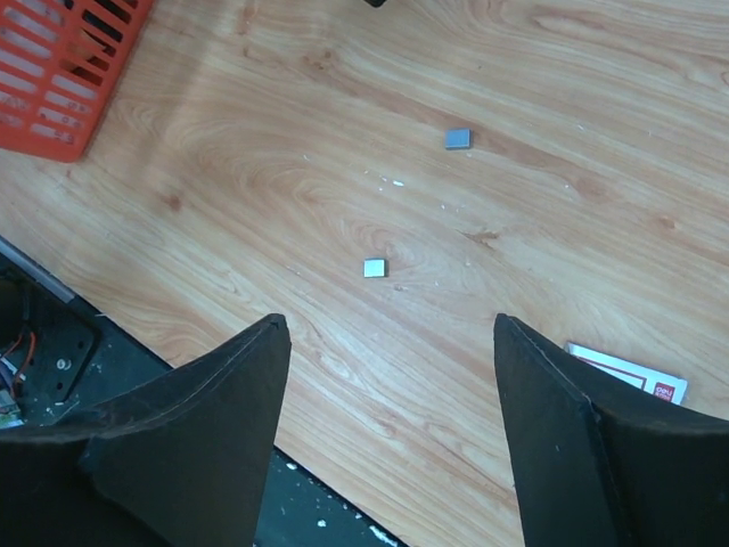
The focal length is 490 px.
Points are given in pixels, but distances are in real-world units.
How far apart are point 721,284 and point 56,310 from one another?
51.0 centimetres

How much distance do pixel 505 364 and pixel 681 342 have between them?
0.695 feet

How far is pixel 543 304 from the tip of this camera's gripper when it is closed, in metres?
0.195

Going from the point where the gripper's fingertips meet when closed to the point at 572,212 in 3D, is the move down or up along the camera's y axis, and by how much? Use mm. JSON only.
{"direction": "up", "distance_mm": 57}

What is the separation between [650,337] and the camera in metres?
0.284

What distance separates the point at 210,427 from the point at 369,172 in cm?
29.5

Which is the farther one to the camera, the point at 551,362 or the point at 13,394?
the point at 13,394

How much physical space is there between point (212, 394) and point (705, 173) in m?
0.316

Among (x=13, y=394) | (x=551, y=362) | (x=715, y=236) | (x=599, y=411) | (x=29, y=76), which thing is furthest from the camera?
(x=13, y=394)

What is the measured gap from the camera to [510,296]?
31.6cm

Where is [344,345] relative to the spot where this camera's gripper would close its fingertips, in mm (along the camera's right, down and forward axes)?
(-16, 35, 204)

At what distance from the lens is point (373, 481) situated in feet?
1.093

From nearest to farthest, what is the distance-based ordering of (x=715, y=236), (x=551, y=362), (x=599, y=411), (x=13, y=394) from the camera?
(x=599, y=411)
(x=551, y=362)
(x=715, y=236)
(x=13, y=394)

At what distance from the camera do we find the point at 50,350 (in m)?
0.438

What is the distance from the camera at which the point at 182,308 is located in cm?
40.7

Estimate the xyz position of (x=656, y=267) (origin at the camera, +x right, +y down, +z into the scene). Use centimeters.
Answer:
(17.9, -0.4, 28.7)

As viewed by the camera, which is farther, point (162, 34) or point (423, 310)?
point (162, 34)

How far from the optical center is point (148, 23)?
0.461 m

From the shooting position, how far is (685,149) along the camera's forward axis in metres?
0.289

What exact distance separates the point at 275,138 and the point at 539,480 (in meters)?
0.350

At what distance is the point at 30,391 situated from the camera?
44.4 centimetres

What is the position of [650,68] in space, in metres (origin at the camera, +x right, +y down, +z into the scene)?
(0.185, -0.132, 0.302)

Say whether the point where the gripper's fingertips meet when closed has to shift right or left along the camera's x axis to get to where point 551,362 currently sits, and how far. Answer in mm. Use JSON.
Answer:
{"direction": "right", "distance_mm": 37}

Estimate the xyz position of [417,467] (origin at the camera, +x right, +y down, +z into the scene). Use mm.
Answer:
(36, 129, 324)

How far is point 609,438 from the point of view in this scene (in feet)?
0.216

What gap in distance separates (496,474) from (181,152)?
0.356 m

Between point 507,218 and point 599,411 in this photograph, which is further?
point 507,218
